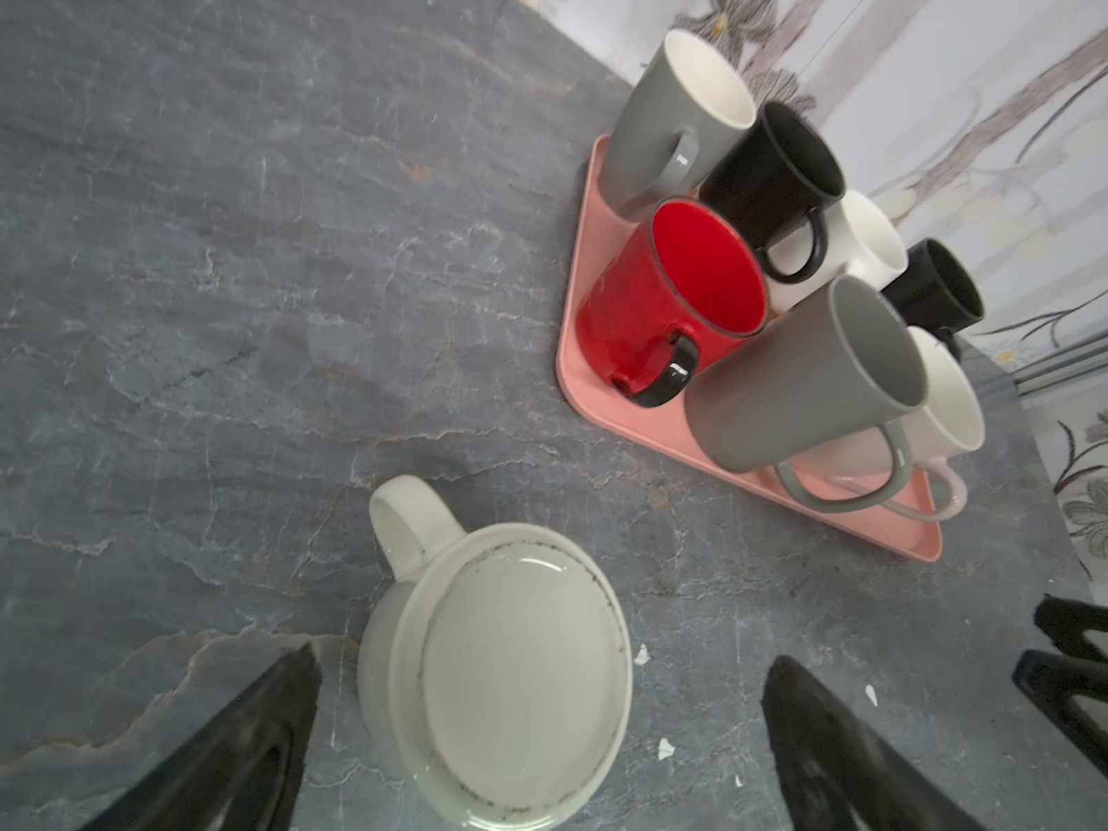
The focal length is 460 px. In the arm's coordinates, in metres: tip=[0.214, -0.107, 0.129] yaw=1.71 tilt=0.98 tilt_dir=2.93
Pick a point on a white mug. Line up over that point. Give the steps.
White mug: at (494, 650)
Where the gripper would land: (459, 668)
Error right in the picture: about 0.011 m
Error up in the picture: about 0.005 m
Picture right, in the arm's axes = (cos(yaw), sin(yaw)) = (cos(1.71), sin(1.71)) = (-0.139, 0.990)
Picture up, in the arm's axes = (-sin(yaw), cos(yaw)) = (-0.990, -0.139)
Move = error right * picture right + error up * picture up = 0.011 * (-0.139, 0.990) + 0.005 * (-0.990, -0.139) = (-0.006, 0.010) m
New position = tip + move = (0.214, -0.107) + (-0.006, 0.010) = (0.208, -0.097) m
Distance to move = sqrt((-0.006)^2 + 0.010^2) = 0.012 m
Lined up before moving (within 0.02 m)? 0.012 < 0.02, so yes
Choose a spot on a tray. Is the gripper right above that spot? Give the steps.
Tray: at (656, 428)
Where the gripper would land: (459, 668)
Error right in the picture: about 0.156 m
Error up in the picture: about 0.128 m
Picture right, in the arm's axes = (cos(yaw), sin(yaw)) = (cos(1.71), sin(1.71)) = (-0.139, 0.990)
Picture up, in the arm's axes = (-sin(yaw), cos(yaw)) = (-0.990, -0.139)
Move = error right * picture right + error up * picture up = 0.156 * (-0.139, 0.990) + 0.128 * (-0.990, -0.139) = (-0.148, 0.137) m
New position = tip + move = (0.214, -0.107) + (-0.148, 0.137) = (0.066, 0.030) m
Distance to move = sqrt((-0.148)^2 + 0.137^2) = 0.202 m
Lined up (within 0.02 m)? 0.202 >= 0.02, so no
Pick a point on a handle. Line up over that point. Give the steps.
Handle: at (416, 526)
Where the gripper would land: (459, 668)
Error right in the picture: about -0.012 m
Error up in the picture: about 0.040 m
Picture right, in the arm's axes = (cos(yaw), sin(yaw)) = (cos(1.71), sin(1.71)) = (-0.139, 0.990)
Picture up, in the arm's axes = (-sin(yaw), cos(yaw)) = (-0.990, -0.139)
Move = error right * picture right + error up * picture up = -0.012 * (-0.139, 0.990) + 0.040 * (-0.990, -0.139) = (-0.038, -0.017) m
New position = tip + move = (0.214, -0.107) + (-0.038, -0.017) = (0.176, -0.124) m
Distance to move = sqrt((-0.038)^2 + (-0.017)^2) = 0.042 m
Lined up before moving (within 0.02 m)? 0.042 >= 0.02, so no
